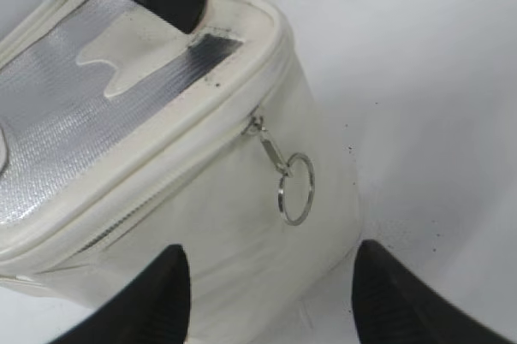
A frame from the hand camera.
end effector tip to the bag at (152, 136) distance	56 millimetres
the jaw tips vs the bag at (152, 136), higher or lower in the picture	lower
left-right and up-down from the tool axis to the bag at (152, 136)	left: 36 millimetres and up: 35 millimetres
